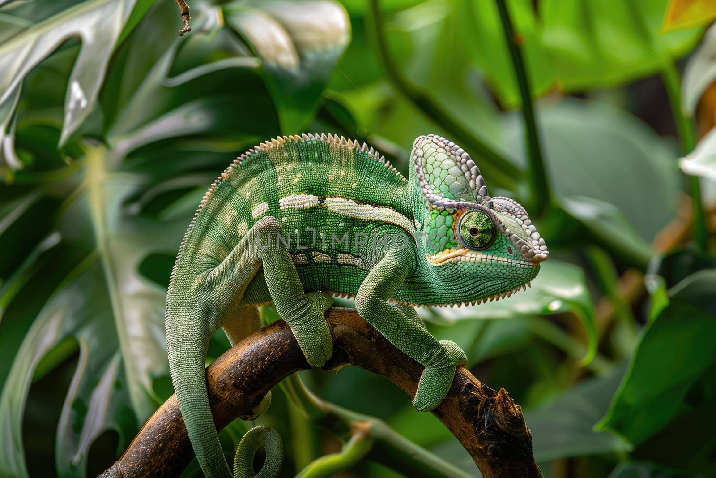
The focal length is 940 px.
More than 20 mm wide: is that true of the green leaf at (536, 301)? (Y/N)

Y

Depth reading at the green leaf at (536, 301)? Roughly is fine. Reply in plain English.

From the look of it, the green leaf at (536, 301) is 430 mm from the camera.

